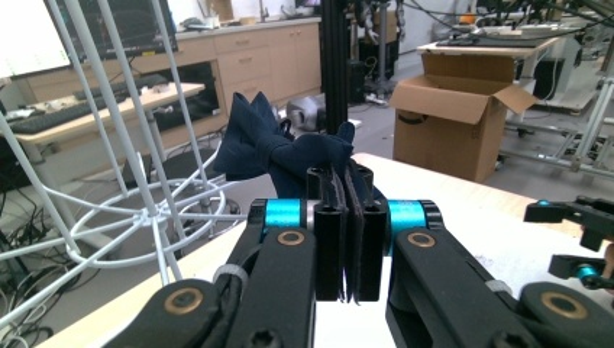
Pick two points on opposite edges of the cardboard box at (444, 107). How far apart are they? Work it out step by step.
True size ≈ 60.8 cm
Opposite edges: (393, 93), (503, 123)
Size in pixels = √((503 − 393)² + (123 − 93)²) = 114 px
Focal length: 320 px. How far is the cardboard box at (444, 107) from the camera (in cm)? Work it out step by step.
Distance from the camera = focal length × true size ÷ size in pixels = 320 × 60.8 ÷ 114 = 170.7 cm
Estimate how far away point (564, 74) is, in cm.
296.6
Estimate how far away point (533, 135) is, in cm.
232.1
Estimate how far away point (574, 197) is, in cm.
164.8
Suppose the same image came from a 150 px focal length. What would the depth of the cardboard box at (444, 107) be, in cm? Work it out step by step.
Distance from the camera = focal length × true size ÷ size in pixels = 150 × 60.8 ÷ 114 = 80.0 cm
